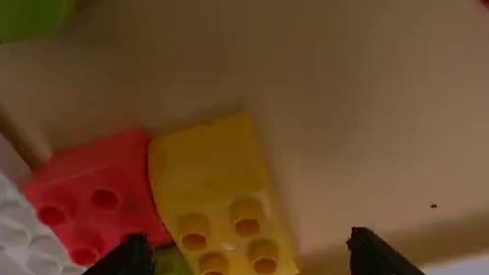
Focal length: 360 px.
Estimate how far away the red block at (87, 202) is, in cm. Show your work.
Physical size ~ 3.3 cm
Endpoints: (37, 216), (149, 187)
Size in the image = sqrt((149 - 37)**2 + (216 - 187)**2) = 116 px
Depth = focal length * physical size / size in the image = 360 * 3.3 / 116 = 10.2 cm
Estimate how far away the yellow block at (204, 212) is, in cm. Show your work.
Physical size ~ 3.2 cm
Endpoints: (166, 224), (274, 191)
Size in the image = sqrt((274 - 166)**2 + (224 - 191)**2) = 113 px
Depth = focal length * physical size / size in the image = 360 * 3.2 / 113 = 10.2 cm
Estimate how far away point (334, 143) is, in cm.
11.5
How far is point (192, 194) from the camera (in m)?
0.101
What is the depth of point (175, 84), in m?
0.105
